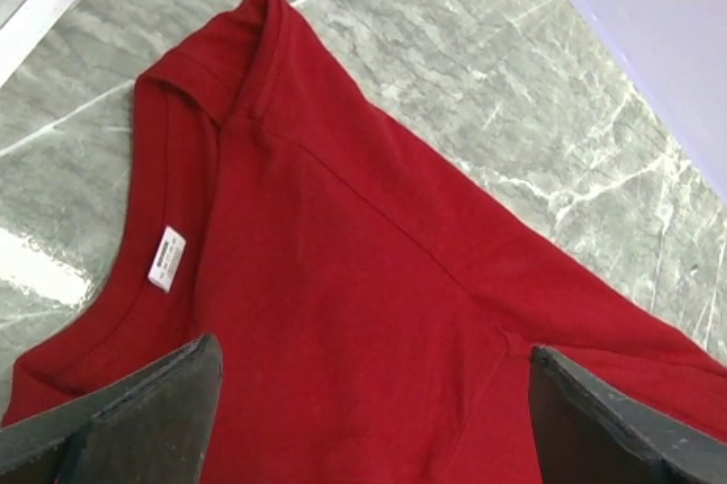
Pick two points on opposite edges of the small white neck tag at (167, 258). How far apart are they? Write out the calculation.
Physical span: about 2.6 cm
Endpoints: (157, 285), (177, 234)
Span in pixels = sqrt((177 - 157)^2 + (285 - 234)^2) = 55 px
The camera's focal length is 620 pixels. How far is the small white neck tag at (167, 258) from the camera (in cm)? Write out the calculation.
Distance = focal length * physical span / span in pixels = 620 * 2.6 / 55 = 29.3 cm
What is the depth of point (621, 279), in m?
0.506
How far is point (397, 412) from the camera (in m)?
0.364
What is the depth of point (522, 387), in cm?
42.9
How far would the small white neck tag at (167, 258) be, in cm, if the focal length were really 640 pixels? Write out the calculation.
Distance = focal length * physical span / span in pixels = 640 * 2.6 / 55 = 30.3 cm
